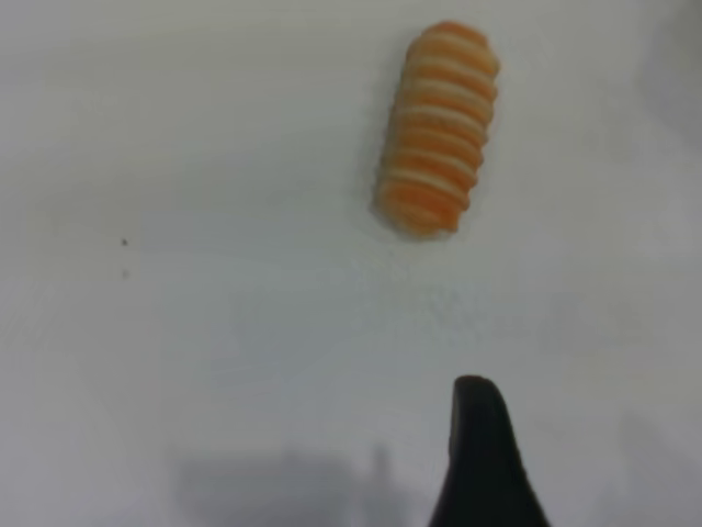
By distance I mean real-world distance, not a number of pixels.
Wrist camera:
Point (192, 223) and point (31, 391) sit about twelve centimetres from each other.
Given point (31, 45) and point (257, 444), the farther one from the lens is point (31, 45).
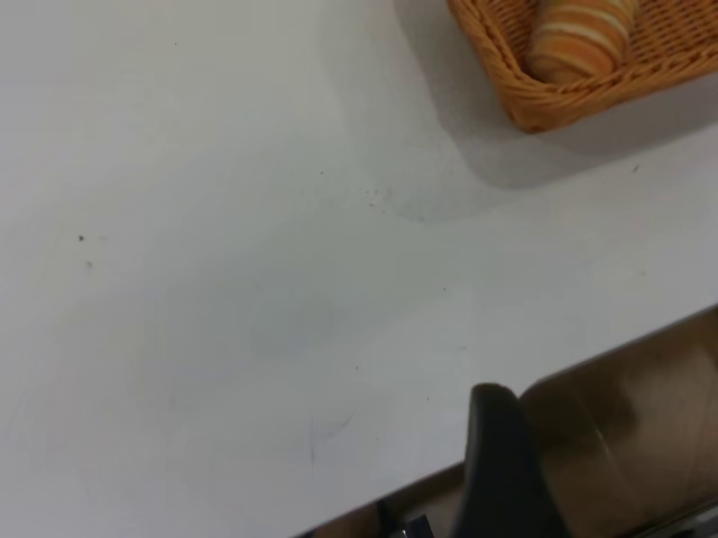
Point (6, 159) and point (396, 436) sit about thirty-one centimetres from each other.
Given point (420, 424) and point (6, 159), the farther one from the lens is point (6, 159).
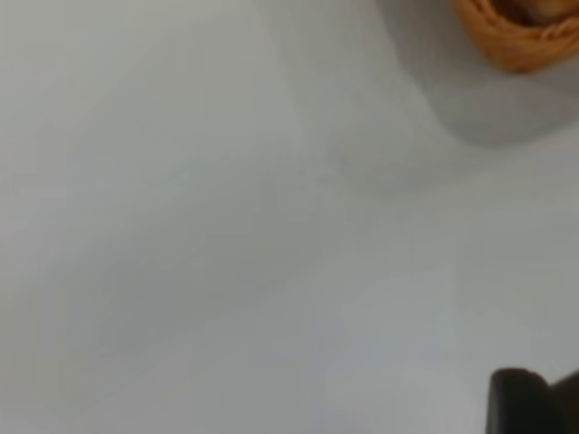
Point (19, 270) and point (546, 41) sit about twenty-eight centimetres from each other.
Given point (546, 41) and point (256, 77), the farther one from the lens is point (256, 77).
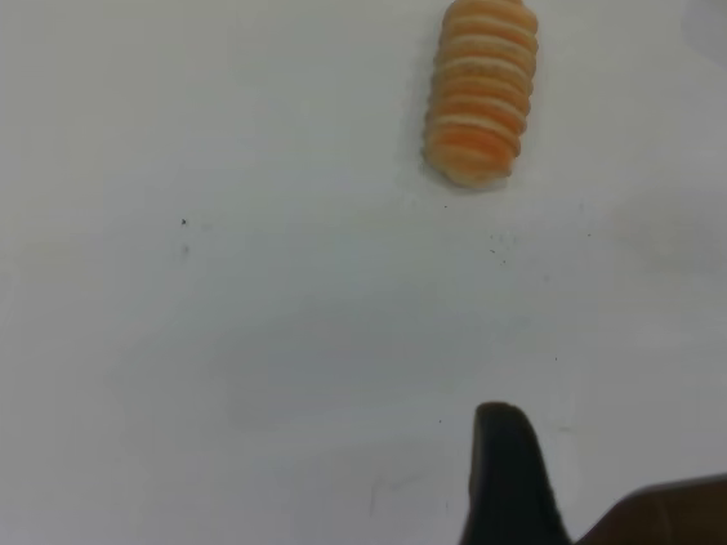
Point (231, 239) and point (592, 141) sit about twenty-three centimetres from each other.
